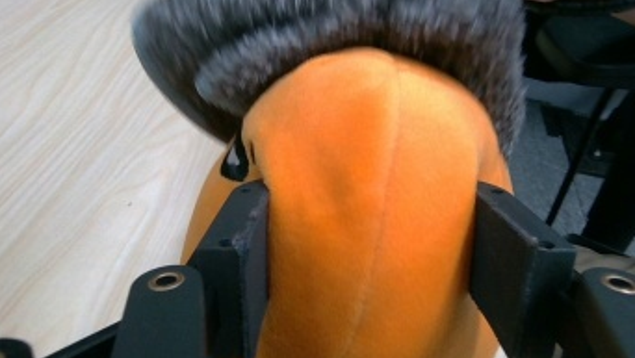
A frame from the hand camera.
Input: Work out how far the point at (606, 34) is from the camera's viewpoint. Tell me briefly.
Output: Depth: 31.9 cm.
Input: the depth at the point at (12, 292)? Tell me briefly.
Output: Somewhere near 20.5 cm.
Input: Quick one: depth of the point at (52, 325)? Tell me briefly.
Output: Approximately 19.6 cm.
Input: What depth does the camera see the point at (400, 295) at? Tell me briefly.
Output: About 8.2 cm.
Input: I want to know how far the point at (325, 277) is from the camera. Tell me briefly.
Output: 8.2 cm or so.
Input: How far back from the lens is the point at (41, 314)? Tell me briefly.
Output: The camera is 19.9 cm from the point at (41, 314).
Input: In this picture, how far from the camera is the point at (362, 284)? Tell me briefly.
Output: Approximately 8.1 cm.
